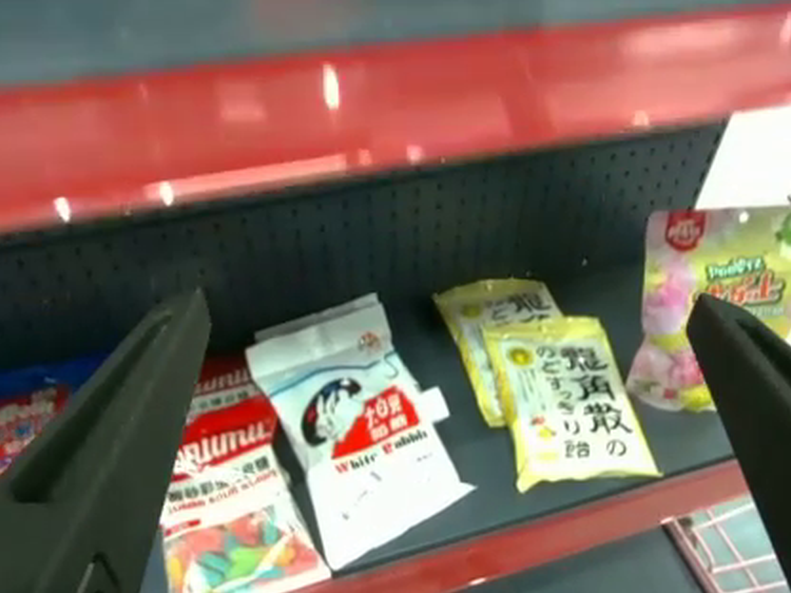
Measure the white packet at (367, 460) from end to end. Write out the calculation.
Physical span: about 21.3 cm
Edges: (301, 330), (404, 531)
Apparent span = sqrt((404 - 301)^2 + (531 - 330)^2) = 226 px
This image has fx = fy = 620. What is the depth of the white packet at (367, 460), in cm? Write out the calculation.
Distance from the camera = focal length * physical span / apparent span = 620 * 21.3 / 226 = 58.4 cm
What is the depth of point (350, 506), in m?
0.53
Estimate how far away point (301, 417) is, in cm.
56.0
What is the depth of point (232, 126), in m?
0.21
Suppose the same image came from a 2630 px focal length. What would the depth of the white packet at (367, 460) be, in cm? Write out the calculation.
Distance from the camera = focal length * physical span / apparent span = 2630 * 21.3 / 226 = 247.9 cm
